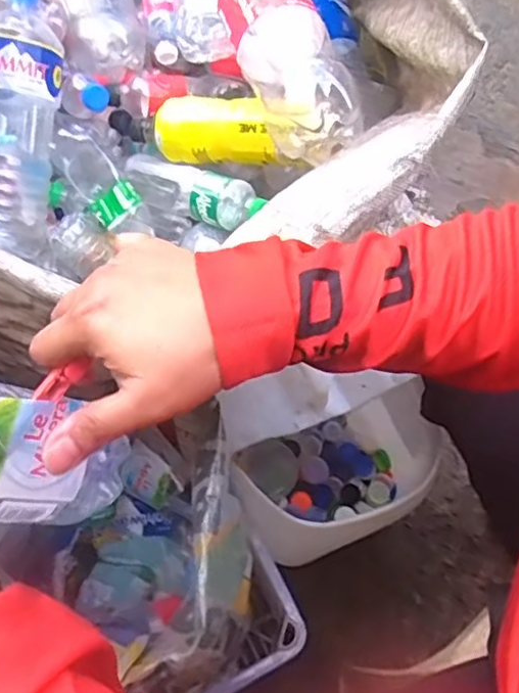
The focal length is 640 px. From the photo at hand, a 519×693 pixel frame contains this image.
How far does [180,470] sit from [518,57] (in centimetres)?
129.6

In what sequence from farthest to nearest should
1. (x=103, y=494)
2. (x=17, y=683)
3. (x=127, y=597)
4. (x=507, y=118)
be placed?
(x=507, y=118), (x=127, y=597), (x=103, y=494), (x=17, y=683)

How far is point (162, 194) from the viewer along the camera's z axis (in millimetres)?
752

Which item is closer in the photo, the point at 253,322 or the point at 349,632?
the point at 253,322

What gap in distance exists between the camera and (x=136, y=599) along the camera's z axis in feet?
2.31

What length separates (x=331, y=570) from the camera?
942mm

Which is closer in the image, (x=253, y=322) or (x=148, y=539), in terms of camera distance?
(x=253, y=322)

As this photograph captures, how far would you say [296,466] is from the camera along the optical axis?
3.211ft

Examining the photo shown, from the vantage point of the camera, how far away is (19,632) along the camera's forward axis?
0.26 metres

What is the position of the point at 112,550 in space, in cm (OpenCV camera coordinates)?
(-15.9, 21.8, 71.8)

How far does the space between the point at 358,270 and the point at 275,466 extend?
0.69 m

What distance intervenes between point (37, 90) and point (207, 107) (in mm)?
190

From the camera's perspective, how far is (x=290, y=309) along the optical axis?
11.65 inches

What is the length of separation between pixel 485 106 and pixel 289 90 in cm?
91.2

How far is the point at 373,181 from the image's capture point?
462mm

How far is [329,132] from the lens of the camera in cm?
61.7

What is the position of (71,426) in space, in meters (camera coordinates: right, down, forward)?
(-0.079, 0.033, 0.274)

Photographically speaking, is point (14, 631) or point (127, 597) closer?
point (14, 631)

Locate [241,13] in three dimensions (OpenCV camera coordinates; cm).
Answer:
(-1.9, -35.2, 64.4)

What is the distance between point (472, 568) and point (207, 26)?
82.0cm

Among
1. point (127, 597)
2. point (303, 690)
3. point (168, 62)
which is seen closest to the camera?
point (127, 597)

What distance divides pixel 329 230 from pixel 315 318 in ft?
0.54

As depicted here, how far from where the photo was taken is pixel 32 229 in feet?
2.51
